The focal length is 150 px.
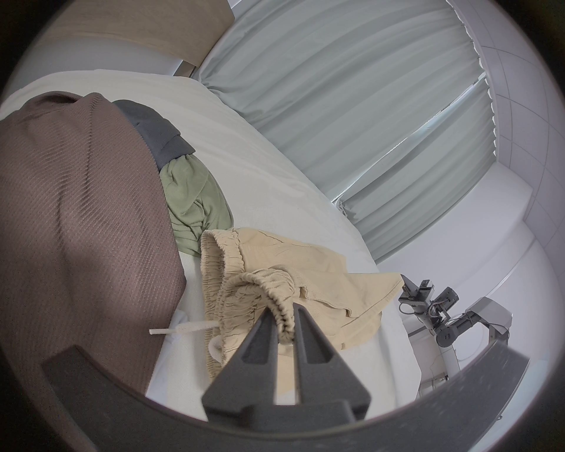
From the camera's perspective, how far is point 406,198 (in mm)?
1314

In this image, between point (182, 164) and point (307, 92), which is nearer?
point (182, 164)

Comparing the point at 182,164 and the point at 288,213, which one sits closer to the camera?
the point at 182,164

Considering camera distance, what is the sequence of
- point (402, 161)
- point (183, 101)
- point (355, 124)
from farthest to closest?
point (402, 161), point (355, 124), point (183, 101)

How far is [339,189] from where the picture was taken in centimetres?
126.6

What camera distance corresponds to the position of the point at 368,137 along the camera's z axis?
3.144 ft

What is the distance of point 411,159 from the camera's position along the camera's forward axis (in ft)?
3.38

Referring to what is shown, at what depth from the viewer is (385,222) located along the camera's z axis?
153.5 centimetres

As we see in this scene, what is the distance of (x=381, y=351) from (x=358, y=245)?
78.8 cm

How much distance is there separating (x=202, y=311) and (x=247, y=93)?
111.2 cm

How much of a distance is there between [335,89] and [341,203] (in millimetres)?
939

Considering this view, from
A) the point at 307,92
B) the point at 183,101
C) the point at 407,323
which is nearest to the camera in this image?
the point at 183,101

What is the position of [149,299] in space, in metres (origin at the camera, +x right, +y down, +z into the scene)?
(-0.090, 0.049, 0.076)

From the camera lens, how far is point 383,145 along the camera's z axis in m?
0.99

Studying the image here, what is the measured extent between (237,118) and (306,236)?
2.443ft

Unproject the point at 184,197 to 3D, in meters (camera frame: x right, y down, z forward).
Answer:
(-0.102, -0.030, 0.141)

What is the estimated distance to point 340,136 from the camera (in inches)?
38.01

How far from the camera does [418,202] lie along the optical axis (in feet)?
4.38

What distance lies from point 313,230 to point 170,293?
0.41m

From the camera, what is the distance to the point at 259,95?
762 mm

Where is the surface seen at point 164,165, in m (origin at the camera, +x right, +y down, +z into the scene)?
(-0.126, -0.065, 0.132)

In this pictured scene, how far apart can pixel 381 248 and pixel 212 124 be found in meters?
2.12

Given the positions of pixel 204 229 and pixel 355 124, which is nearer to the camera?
pixel 204 229
